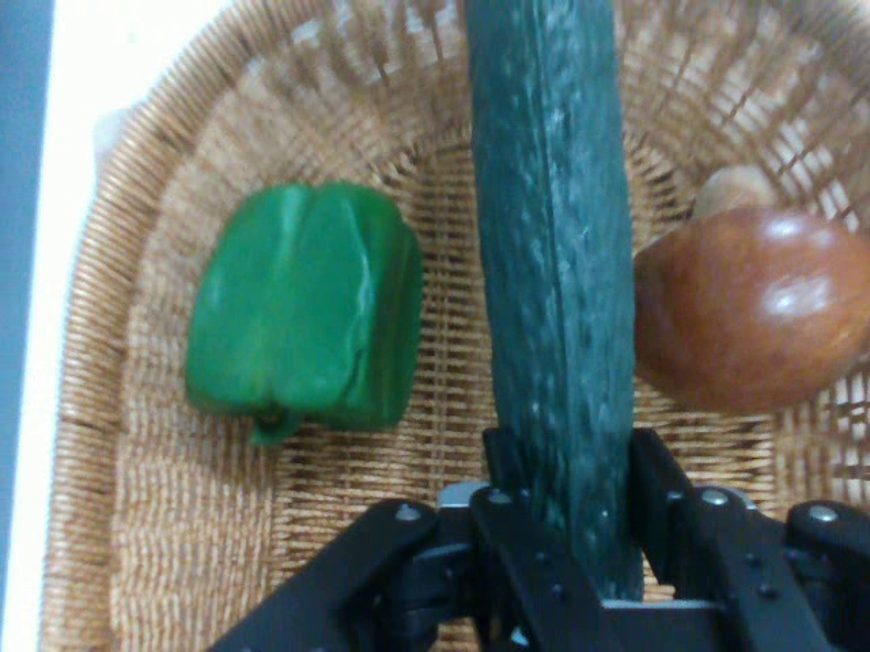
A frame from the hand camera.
**As a shutter curtain closes across the frame starting from the right, which is hidden last, the cucumber or the green bell pepper at (306, 306)?**
the green bell pepper

**If a card slides sideways across the lens and the green bell pepper at (306, 306) is still visible after the cucumber is hidden, which side did the card come from, left or right?**
right

**Pulled directly away from the camera, would the cucumber lead the way ahead of the green bell pepper at (306, 306)?**
no

**Which of the green bell pepper at (306, 306) or the cucumber could the wrist camera touch with a longer straight move?**
the green bell pepper

